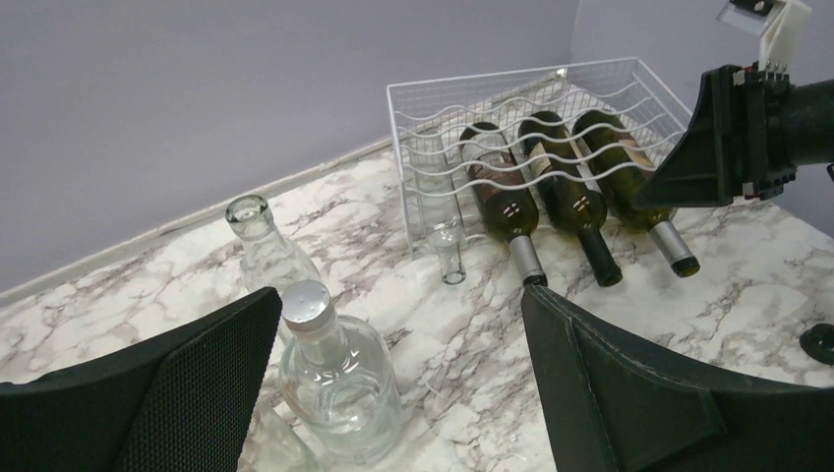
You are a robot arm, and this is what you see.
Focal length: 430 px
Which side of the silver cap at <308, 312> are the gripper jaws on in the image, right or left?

right

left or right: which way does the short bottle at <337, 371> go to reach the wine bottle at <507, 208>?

right

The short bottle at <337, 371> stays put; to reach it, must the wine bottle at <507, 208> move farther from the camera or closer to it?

closer

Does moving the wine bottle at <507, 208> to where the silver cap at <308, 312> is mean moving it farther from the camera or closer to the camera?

closer

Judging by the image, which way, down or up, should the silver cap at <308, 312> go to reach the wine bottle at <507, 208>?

up

